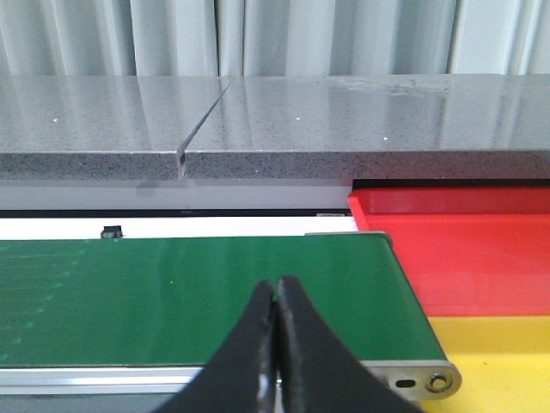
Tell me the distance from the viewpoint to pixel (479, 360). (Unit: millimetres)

It's roughly 326 mm from the lens.

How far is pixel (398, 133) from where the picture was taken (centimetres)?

About 57.7 cm.

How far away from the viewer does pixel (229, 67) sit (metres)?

About 1.023 m from the camera.

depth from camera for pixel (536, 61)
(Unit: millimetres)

Approximately 1003 mm.

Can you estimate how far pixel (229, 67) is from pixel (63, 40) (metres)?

~0.397 m

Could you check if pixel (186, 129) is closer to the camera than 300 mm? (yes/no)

No.

